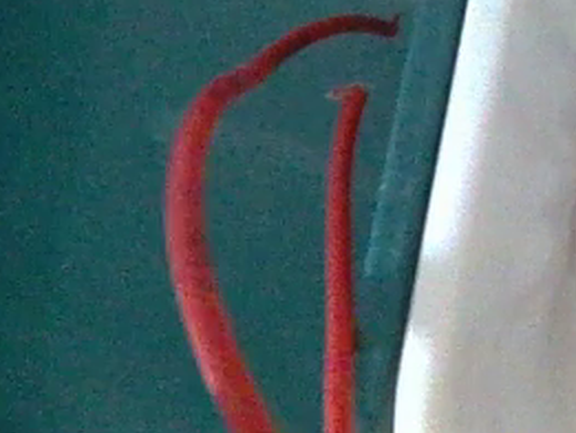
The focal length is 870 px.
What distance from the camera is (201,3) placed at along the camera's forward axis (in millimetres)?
199

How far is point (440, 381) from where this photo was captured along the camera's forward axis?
11.1cm

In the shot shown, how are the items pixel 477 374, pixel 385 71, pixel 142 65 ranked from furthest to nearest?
pixel 142 65, pixel 385 71, pixel 477 374

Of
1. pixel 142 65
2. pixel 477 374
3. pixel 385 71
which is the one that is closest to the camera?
pixel 477 374

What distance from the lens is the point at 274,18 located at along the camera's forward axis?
0.190 metres

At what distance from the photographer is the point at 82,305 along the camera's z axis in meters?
0.218

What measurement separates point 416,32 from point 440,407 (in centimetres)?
4.9

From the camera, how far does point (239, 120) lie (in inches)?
7.69

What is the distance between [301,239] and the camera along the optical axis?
0.619 feet

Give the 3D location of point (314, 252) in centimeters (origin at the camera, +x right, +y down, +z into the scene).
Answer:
(0.6, 0.8, 18.7)

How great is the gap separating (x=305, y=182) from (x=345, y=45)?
3.0 cm

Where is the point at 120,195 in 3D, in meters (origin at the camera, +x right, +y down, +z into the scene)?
(-0.039, -0.005, 0.212)

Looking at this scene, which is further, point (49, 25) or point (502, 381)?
point (49, 25)

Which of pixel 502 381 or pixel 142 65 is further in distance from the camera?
pixel 142 65

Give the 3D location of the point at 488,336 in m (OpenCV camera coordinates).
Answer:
(0.028, 0.017, 0.121)

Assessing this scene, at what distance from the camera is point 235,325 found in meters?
0.198

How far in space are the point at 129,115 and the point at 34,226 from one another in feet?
0.127

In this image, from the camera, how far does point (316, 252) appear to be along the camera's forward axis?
187mm

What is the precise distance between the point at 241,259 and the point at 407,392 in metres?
0.088

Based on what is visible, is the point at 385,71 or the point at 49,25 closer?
the point at 385,71

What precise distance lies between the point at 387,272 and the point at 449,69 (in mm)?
28

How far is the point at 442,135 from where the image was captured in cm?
11.0

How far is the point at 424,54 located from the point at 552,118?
0.097ft
